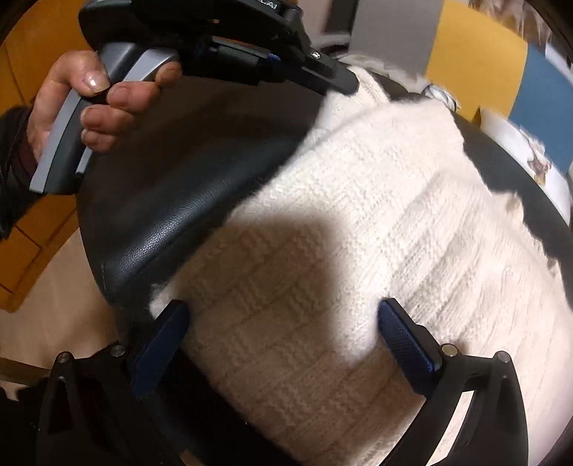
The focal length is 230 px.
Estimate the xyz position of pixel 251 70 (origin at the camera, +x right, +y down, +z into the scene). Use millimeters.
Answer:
(-23, -109, 123)

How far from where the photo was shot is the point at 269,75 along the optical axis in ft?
0.427

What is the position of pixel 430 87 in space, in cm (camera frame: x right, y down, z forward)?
(49.6, -49.8, 54.3)

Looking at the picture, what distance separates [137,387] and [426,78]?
1087 mm

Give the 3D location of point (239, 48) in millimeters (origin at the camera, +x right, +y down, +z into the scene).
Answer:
(-29, -117, 107)

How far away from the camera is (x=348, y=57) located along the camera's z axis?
0.646 meters

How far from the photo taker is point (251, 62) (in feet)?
0.378

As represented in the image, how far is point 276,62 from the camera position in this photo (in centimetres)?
11.6

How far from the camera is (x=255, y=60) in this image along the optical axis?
0.375 feet

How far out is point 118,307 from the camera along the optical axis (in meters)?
0.134

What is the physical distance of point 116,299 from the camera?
0.448 ft

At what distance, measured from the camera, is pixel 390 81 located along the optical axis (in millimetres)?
360

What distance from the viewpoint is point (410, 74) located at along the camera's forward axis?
59.2 centimetres

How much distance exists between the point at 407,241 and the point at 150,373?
0.514 feet
